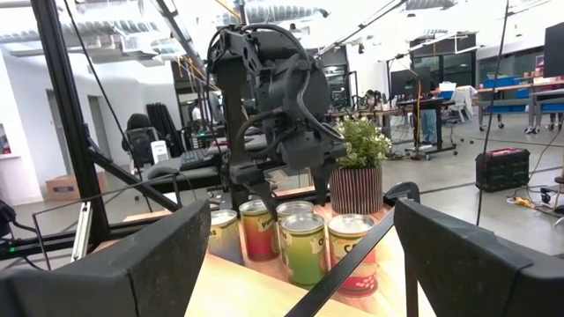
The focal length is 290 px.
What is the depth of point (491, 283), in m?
0.064
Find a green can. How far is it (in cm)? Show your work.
Pixel: (302, 225)
Opposite edges: (286, 253), (325, 248)
Size in the image = sqrt((325 - 286)**2 + (253 - 248)**2) = 39 px
True size ~ 6.1 cm
Distance from the camera = focal length * true size / size in the image = 290 * 6.1 / 39 = 45.4 cm
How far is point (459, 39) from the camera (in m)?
5.276
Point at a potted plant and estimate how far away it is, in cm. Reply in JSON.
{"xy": [355, 181], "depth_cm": 66.9}
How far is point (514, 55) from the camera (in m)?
5.219
